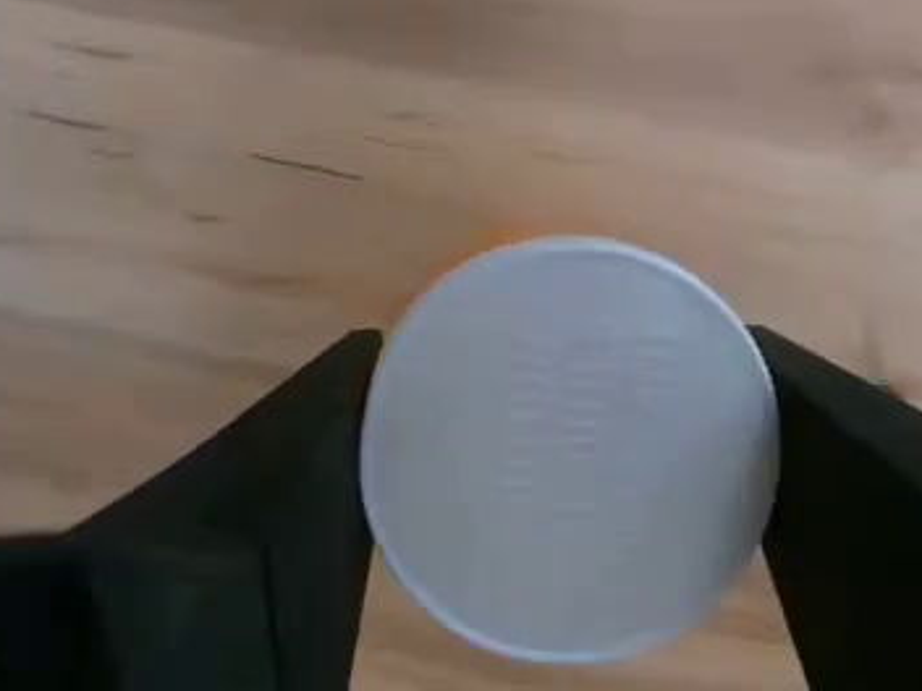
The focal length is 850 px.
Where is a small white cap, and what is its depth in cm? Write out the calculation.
Pixel: (569, 467)
Opposite edges: (362, 450), (776, 450)
Apparent size = 776 − 362 = 414 px
Actual size ≈ 4.3 cm
Depth = focal length × actual size / apparent size = 850 × 4.3 / 414 = 8.8 cm
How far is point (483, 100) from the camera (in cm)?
15.9
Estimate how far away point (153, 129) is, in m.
0.158
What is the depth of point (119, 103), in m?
0.158
